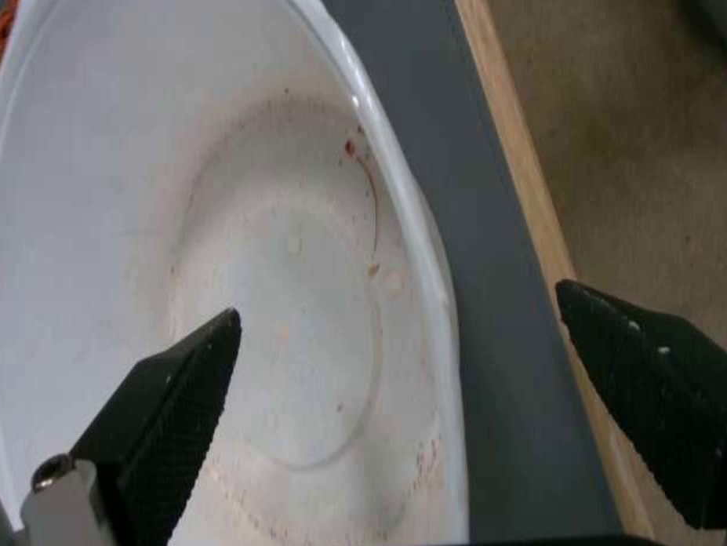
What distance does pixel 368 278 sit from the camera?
216 mm

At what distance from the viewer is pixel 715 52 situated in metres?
0.695

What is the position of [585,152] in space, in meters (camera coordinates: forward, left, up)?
(0.801, -0.466, 0.189)

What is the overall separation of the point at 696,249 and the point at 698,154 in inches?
5.35

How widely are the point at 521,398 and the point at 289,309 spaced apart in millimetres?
136

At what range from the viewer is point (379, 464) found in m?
0.226

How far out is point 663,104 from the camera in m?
0.735

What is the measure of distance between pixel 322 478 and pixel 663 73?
33.97 inches

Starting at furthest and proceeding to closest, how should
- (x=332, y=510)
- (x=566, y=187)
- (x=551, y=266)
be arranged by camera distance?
(x=566, y=187) > (x=332, y=510) > (x=551, y=266)

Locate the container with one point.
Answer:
(105, 184)

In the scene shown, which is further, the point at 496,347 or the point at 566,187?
the point at 566,187

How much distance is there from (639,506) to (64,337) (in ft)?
0.926

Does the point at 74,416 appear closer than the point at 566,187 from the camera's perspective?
Yes

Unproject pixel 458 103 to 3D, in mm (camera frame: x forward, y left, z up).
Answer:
(185, -46, 61)

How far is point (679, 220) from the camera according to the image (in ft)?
2.430

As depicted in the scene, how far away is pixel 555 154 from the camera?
82.6cm

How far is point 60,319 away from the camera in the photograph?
192 millimetres

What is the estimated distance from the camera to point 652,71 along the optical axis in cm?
73.8
